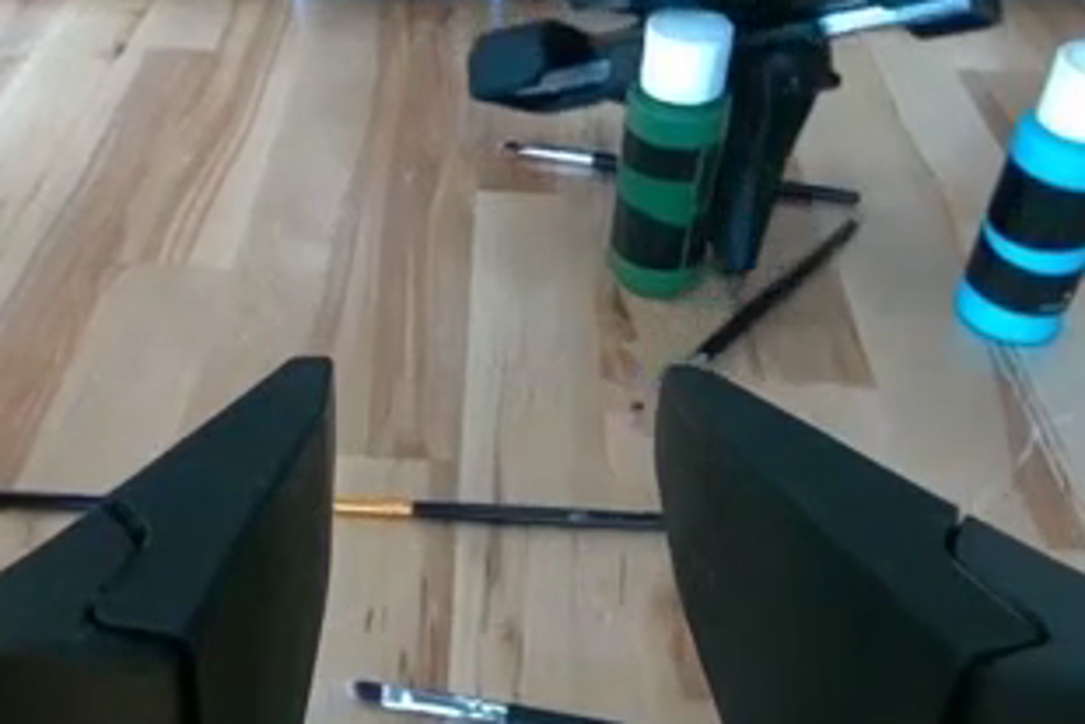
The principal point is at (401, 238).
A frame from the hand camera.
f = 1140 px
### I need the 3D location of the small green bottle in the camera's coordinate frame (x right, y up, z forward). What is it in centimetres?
(8.9, 4.3, 36.4)

